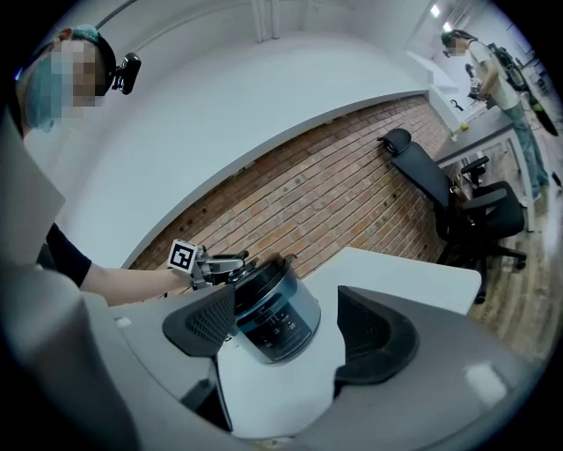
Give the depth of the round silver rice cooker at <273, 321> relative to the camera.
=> 22.4 cm
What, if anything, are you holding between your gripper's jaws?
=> My jaws are open and don't appear to be gripping anything, though a dark cooker sits between them in view.
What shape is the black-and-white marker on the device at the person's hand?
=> Square
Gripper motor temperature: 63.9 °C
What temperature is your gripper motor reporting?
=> 63.9 °C
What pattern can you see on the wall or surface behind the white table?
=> It has a pattern of reddish-brown bricks with pale lines between them.
